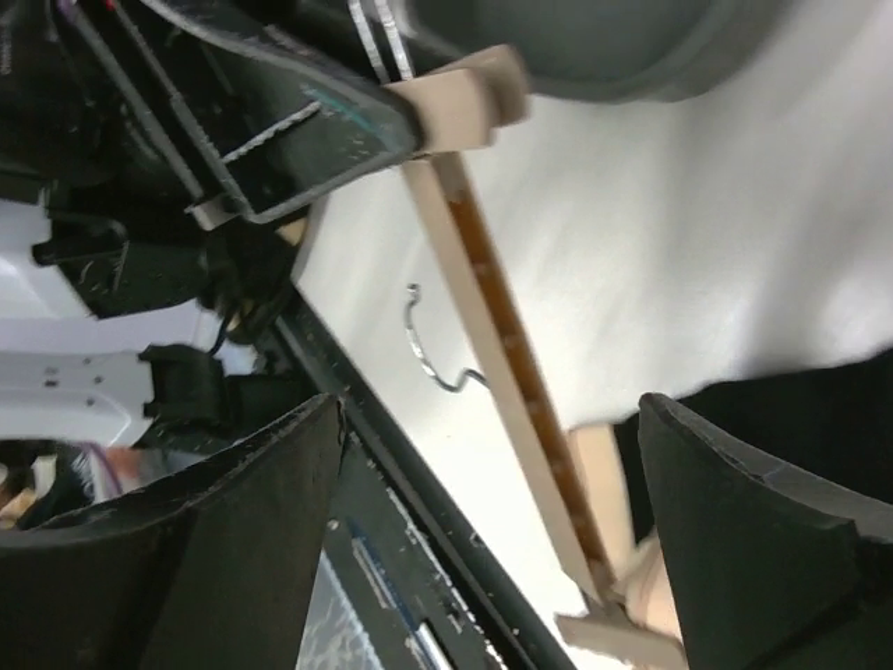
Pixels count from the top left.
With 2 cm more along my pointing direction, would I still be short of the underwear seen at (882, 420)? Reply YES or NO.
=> YES
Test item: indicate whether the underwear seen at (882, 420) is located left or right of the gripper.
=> Right
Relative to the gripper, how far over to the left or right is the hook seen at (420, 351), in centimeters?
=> 5.4 cm left
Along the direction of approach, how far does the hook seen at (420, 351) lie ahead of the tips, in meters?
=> 0.199 m
